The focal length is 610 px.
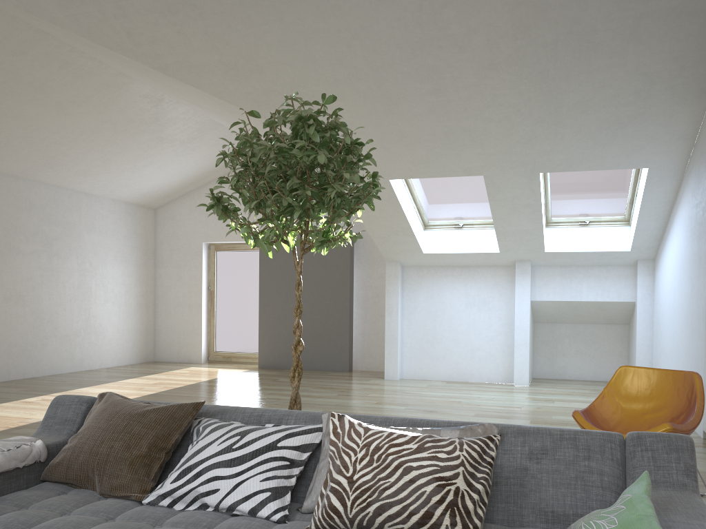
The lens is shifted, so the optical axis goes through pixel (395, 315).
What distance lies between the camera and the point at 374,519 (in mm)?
1738

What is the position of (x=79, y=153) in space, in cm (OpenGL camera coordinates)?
(-428, 220, -830)

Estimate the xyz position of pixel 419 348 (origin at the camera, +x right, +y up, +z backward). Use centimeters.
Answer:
(35, -48, -893)

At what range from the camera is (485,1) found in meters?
4.43

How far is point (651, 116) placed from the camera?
5.37 metres

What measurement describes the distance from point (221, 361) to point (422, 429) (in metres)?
9.53

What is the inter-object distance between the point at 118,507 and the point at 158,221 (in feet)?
32.6

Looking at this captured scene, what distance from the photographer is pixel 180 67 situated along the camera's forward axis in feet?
17.9

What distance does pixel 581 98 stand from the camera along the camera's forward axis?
526 cm

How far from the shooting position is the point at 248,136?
2.80 m

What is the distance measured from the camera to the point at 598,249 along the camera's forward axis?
7856mm

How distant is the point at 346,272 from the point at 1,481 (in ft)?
25.4

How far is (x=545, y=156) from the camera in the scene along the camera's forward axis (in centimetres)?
610

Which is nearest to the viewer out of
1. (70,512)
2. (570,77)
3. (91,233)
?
(70,512)

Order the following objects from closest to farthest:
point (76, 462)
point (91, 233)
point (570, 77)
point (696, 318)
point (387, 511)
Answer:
point (387, 511), point (76, 462), point (570, 77), point (696, 318), point (91, 233)

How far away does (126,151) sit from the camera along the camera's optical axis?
871 centimetres

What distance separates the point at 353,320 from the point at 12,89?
217 inches

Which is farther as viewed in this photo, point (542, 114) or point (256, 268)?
point (256, 268)

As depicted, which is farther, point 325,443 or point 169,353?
point 169,353

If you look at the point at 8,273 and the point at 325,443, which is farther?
the point at 8,273

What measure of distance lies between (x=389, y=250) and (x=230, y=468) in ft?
21.9

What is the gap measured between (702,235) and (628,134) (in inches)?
45.5

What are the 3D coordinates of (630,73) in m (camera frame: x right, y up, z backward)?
(1.89, 1.95, -4.93)
